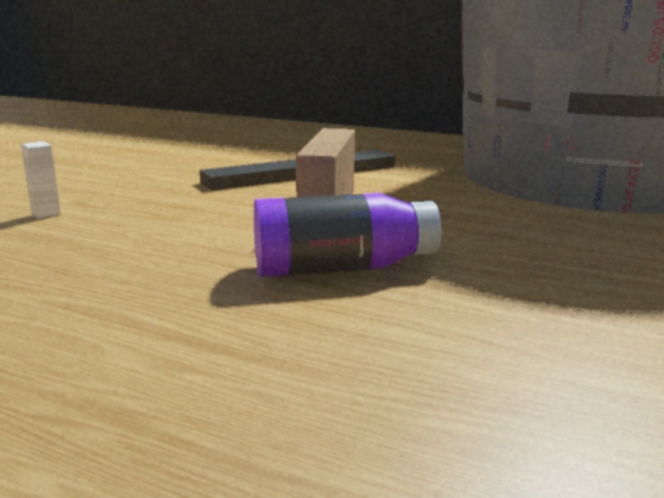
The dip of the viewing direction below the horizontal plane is 20 degrees.
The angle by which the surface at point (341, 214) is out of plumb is 47 degrees.
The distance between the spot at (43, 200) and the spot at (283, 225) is 8.3 inches.
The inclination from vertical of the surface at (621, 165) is 5 degrees.
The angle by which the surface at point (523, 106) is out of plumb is 5 degrees.
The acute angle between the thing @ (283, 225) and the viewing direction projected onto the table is 78 degrees.
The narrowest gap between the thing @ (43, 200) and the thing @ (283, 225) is 6.8 inches.
